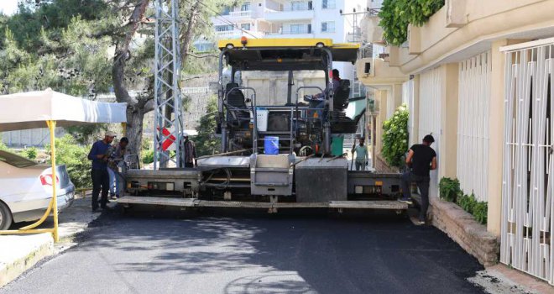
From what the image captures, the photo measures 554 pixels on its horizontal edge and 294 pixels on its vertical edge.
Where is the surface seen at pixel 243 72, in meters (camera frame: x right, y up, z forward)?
(-0.68, 1.52, 13.57)

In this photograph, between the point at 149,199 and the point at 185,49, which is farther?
the point at 185,49

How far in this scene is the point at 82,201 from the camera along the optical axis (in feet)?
49.1

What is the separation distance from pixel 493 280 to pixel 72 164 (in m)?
21.5

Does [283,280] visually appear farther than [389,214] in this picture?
No

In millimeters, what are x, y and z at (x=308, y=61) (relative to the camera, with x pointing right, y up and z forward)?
(625, 1692, 13203)

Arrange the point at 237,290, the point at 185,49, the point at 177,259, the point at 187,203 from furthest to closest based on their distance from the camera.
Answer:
1. the point at 185,49
2. the point at 187,203
3. the point at 177,259
4. the point at 237,290

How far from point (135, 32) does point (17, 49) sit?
4498mm

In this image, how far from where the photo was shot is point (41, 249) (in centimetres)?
886

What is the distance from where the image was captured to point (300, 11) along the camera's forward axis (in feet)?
171

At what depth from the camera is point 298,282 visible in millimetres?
7266

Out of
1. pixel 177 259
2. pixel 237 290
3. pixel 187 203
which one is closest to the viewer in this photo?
pixel 237 290

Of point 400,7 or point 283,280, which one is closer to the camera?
point 283,280

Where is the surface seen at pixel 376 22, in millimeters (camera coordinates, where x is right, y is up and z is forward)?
(2976, 3729, 19891)

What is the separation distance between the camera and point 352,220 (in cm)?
1189

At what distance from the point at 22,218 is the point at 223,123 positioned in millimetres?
4086

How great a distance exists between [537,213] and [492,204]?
1014 millimetres

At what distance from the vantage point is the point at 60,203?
10.7m

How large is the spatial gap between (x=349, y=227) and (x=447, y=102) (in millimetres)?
2716

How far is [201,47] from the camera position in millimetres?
30250

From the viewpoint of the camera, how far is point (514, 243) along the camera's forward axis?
7.61 m

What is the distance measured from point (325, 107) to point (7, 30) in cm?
1134

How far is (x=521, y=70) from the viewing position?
757 cm
